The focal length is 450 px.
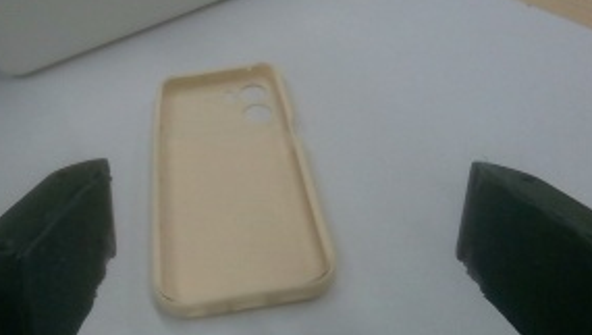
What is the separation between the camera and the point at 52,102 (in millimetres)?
295

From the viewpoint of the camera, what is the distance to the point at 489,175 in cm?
9.5

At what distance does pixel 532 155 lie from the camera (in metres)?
0.260

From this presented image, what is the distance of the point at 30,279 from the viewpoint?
0.200 feet

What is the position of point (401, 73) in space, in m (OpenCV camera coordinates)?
(0.070, -0.063, 0.311)

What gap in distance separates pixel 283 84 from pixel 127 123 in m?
0.104

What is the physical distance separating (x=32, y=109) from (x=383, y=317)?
258 millimetres

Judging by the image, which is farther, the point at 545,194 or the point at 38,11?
the point at 38,11

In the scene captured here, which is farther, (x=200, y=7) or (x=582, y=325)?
(x=200, y=7)

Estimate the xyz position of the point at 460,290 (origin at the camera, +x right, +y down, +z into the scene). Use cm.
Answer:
(7.0, 5.3, 20.6)

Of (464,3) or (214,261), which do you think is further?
(464,3)

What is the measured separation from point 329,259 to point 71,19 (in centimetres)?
25.2

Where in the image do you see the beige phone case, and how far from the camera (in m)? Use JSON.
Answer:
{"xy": [235, 190], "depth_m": 0.241}

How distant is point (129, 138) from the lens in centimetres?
27.0

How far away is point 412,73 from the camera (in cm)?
31.0

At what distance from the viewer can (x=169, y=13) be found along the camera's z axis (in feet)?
1.161

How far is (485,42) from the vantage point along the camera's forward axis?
1.096 feet

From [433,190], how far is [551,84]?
4.92 inches
